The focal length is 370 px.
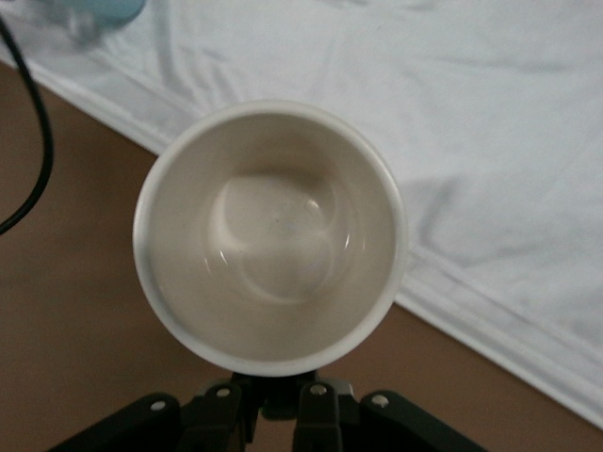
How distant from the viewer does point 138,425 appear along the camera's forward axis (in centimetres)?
9.9

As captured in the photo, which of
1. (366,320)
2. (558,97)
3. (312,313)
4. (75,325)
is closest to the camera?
(366,320)

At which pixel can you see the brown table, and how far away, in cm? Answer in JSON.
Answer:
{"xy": [75, 378], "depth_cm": 34.2}

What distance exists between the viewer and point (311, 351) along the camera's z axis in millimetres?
124

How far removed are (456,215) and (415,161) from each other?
0.057 meters

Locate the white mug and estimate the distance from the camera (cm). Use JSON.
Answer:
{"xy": [271, 236], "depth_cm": 16.9}

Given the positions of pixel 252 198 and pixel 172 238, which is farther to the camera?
pixel 252 198

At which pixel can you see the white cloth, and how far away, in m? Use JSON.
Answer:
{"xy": [452, 132], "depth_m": 0.306}

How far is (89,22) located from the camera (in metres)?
0.340

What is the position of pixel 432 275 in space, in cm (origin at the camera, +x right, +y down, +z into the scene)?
(11.2, 4.2, 31.5)

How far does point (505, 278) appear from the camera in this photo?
306mm

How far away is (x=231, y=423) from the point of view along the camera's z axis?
0.099 m

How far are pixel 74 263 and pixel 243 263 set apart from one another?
9.83 inches

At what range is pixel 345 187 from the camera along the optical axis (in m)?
0.157

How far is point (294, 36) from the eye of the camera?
1.043 ft

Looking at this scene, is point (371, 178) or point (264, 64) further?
point (264, 64)

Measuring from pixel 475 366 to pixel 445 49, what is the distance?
274 mm

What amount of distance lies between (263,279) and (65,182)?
27.2 centimetres

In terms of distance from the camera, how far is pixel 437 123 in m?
0.307

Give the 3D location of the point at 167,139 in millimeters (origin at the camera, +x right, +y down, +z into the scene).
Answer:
(-125, -81, 334)
